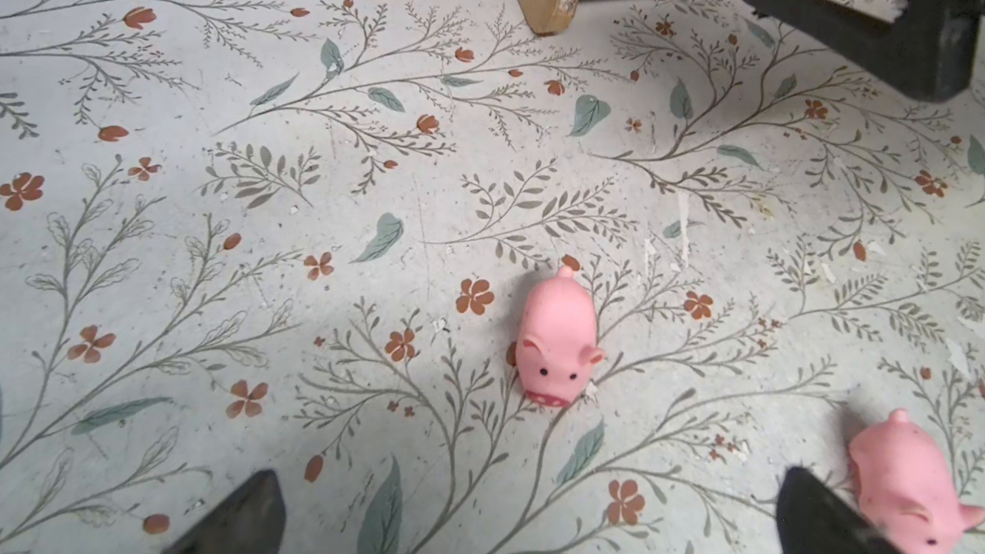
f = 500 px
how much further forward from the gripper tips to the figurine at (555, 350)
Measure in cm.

8.5 centimeters.

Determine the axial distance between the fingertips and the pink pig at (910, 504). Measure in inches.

2.2 inches.

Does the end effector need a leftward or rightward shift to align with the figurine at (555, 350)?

Right.

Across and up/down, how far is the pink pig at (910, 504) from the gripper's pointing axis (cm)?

Right: 14.2 centimeters; down: 8.4 centimeters.

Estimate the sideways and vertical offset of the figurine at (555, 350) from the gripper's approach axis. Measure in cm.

Right: 1.2 centimeters; down: 4.0 centimeters.

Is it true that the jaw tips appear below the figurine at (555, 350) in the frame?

Yes.

